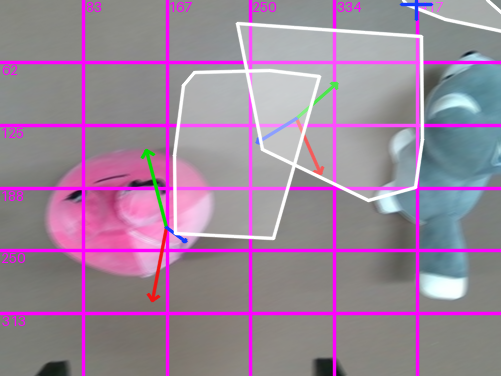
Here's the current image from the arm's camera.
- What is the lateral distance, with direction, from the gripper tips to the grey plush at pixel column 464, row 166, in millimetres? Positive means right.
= +267
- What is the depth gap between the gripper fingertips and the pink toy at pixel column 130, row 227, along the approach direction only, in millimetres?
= 260
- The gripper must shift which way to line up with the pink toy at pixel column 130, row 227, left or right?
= left
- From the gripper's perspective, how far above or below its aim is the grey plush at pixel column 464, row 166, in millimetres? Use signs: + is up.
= +80
